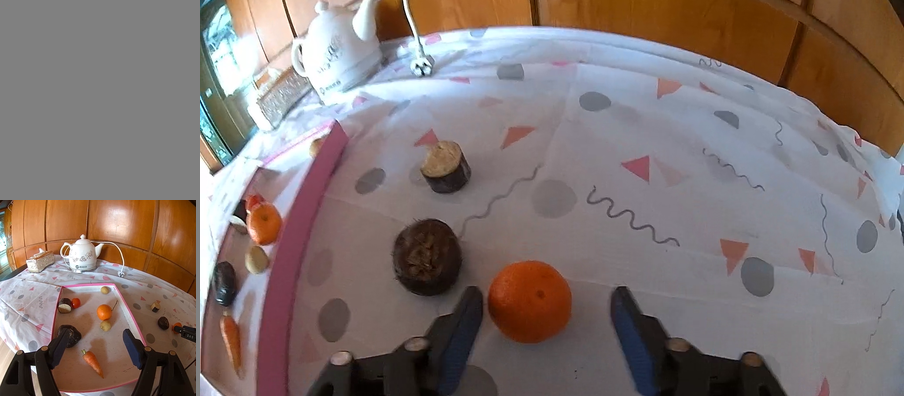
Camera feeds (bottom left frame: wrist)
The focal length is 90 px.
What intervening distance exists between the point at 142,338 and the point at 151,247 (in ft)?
1.581

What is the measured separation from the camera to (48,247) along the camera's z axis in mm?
593

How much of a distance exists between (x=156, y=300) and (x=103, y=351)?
0.307 m

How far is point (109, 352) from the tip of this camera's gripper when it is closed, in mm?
83

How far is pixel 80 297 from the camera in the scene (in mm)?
294

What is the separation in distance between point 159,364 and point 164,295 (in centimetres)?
42.7

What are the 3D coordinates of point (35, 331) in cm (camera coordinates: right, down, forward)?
(-15.9, 8.1, 18.2)

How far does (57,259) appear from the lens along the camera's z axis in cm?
59.1

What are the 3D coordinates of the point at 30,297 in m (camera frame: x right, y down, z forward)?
(-0.257, -0.009, 0.286)

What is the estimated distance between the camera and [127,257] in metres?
0.486

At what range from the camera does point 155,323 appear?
240mm

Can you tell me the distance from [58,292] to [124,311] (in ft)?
0.769

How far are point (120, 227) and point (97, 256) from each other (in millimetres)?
217

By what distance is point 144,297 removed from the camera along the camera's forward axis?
1.115ft

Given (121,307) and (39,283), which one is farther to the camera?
(39,283)

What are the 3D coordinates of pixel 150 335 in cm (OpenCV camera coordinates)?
(14.2, 9.8, 20.4)

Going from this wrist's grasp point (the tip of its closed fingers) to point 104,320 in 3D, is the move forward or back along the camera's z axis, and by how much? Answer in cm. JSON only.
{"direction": "forward", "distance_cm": 7.8}

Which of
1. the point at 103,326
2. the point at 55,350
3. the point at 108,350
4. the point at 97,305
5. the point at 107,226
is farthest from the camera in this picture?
the point at 107,226

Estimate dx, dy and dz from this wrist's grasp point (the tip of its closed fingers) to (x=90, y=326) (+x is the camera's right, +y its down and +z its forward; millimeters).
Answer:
(-14, 25, 85)

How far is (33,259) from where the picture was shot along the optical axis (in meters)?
0.403

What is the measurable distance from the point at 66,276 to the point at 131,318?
339 mm

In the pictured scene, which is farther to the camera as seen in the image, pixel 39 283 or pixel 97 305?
pixel 39 283

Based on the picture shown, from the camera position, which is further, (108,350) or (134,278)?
(134,278)

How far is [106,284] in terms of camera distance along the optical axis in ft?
1.063

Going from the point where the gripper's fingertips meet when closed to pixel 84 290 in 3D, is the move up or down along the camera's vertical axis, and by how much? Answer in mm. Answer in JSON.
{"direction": "up", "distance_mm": 71}

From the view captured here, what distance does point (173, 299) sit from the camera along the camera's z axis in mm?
357

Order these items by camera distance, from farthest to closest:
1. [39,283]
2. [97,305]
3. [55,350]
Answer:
[39,283] → [97,305] → [55,350]
